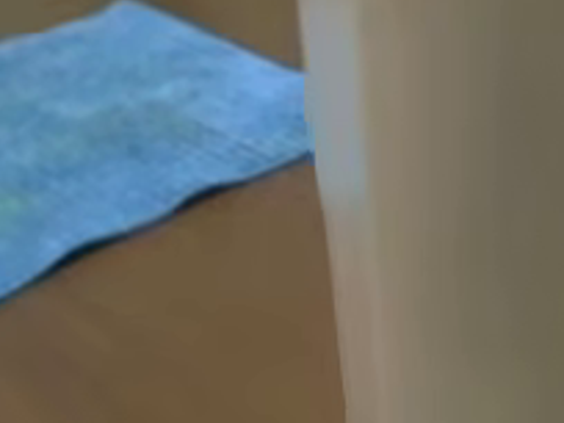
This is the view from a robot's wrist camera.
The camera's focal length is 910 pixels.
What's the depth of the pipette at <515, 95> in this frame (cm)? Answer: 4.8
The spot at pixel <114, 349> is how far from the camera (cm)? Answer: 37.8
what depth is the spot at pixel <208, 17> at
I need it in cm. Answer: 69.0
Farther one, the spot at pixel <208, 37> or the spot at pixel <277, 128>? Answer: spot at pixel <208, 37>
Please verify whether the lens is less than 100 cm from the spot at pixel <302, 178>. (Y/N) Answer: Y
